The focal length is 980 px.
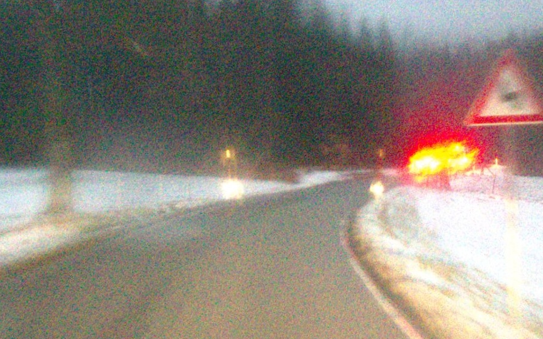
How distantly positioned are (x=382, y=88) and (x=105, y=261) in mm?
7956

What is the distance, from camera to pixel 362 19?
999 cm

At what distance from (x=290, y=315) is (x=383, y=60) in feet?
8.89

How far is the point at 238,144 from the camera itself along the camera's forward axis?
151ft

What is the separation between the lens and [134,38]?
101 ft

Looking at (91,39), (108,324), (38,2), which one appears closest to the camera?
(108,324)

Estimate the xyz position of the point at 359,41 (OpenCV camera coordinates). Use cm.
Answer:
(91, -126, 1011)

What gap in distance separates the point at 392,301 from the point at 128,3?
2018 cm

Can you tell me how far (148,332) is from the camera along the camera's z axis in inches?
361

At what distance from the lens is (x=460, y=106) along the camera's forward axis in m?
10.1

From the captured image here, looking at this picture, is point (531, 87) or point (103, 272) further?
point (103, 272)

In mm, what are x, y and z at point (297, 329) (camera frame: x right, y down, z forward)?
(255, 1470, 9453)

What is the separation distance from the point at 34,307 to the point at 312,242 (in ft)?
30.5

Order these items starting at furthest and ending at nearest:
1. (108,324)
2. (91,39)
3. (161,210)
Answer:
(161,210)
(91,39)
(108,324)

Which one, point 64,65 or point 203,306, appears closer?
point 203,306

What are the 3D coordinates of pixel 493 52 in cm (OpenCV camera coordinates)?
(271, -137, 1196)

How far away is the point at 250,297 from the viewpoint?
454 inches

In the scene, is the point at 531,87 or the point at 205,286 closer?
the point at 531,87

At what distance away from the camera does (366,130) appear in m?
10.2

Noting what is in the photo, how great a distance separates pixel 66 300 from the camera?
11.5 m

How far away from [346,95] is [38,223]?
16460mm

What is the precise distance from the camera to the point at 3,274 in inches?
611

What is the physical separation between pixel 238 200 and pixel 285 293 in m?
34.5
